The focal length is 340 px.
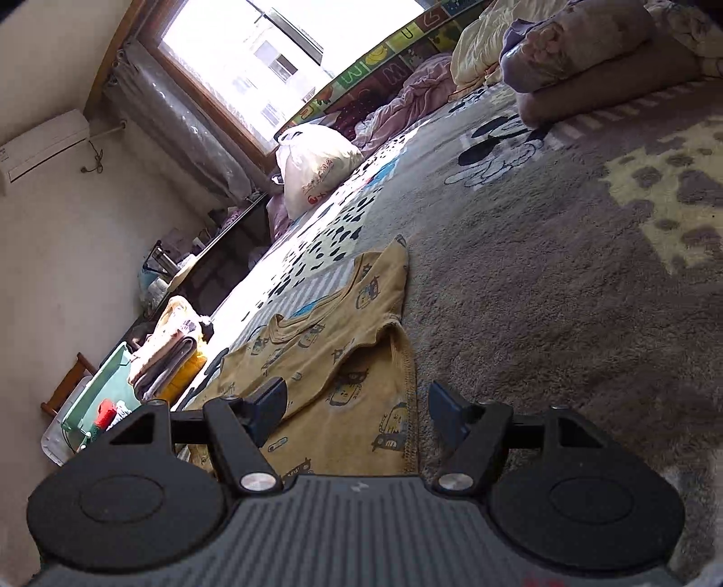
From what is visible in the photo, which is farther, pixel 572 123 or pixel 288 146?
pixel 288 146

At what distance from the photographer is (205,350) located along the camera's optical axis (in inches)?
26.00

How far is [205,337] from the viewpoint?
75.1 centimetres

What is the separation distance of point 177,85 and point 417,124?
176.8 centimetres

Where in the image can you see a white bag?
[316,163]

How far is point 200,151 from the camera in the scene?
6.002 ft

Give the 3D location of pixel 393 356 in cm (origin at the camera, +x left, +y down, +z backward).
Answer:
(-2.2, 3.1, -19.9)

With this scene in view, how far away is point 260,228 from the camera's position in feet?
7.485

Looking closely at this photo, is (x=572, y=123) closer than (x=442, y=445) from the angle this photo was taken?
No

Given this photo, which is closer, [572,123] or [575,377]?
[575,377]

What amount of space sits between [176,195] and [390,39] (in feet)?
6.258

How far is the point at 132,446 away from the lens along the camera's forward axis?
5.7 centimetres

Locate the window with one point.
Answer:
[280, 59]

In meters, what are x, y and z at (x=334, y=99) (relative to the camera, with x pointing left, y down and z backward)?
(0.126, -1.112, -1.571)

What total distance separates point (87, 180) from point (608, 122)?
270.6 cm

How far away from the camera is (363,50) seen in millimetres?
1445

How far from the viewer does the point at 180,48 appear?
1.547 metres

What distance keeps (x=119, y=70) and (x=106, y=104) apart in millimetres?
425

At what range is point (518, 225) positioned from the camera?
217 mm
